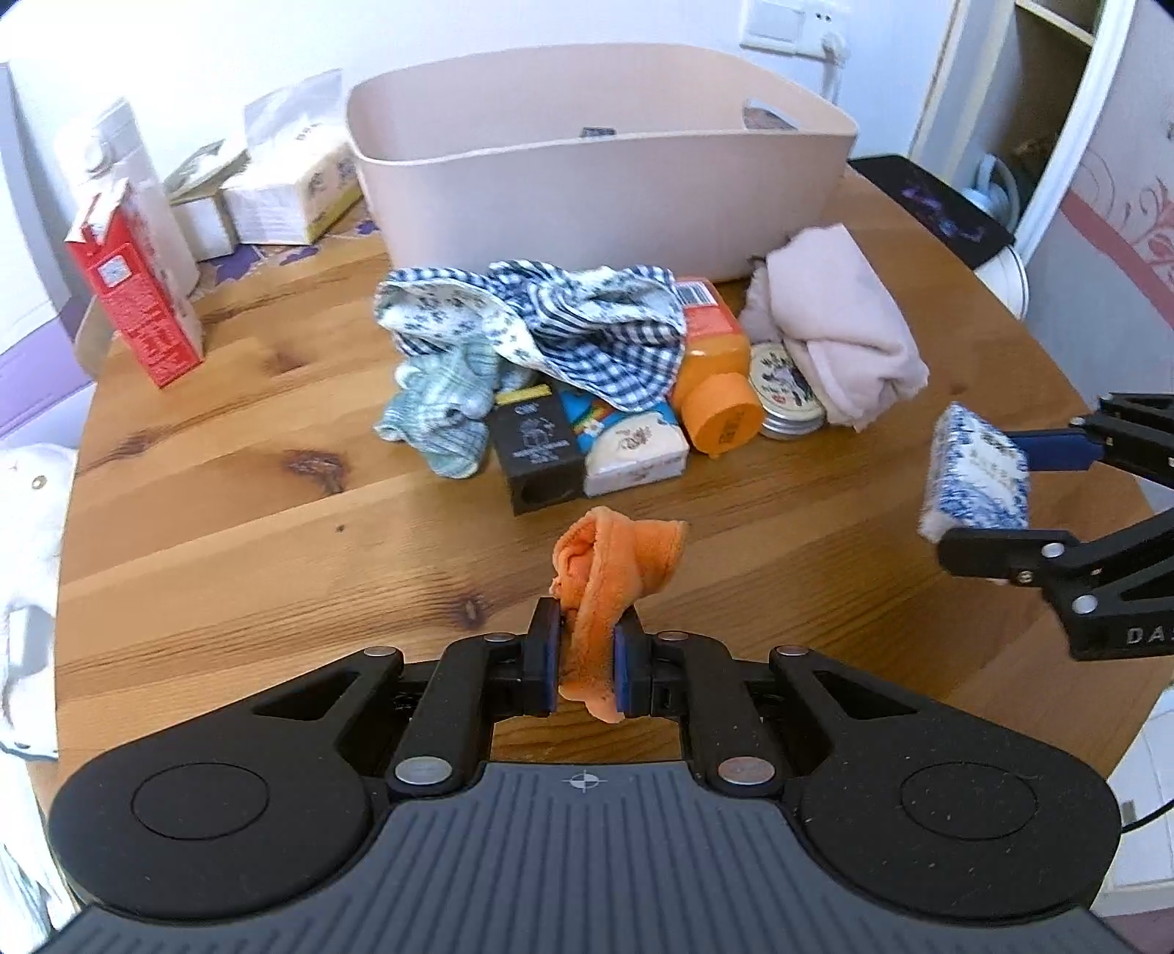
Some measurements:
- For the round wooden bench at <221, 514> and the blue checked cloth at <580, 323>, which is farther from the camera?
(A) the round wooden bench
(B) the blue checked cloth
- (A) the round wooden bench
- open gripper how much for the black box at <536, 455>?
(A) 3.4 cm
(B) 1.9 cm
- (A) 3.4 cm
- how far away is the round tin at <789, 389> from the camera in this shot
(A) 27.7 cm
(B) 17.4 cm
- (A) 27.7 cm
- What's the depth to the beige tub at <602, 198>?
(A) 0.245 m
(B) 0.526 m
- (A) 0.245 m
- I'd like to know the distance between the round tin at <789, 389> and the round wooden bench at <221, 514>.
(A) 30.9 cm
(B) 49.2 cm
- (A) 30.9 cm
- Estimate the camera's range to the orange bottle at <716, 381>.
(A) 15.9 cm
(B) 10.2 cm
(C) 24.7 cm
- (C) 24.7 cm
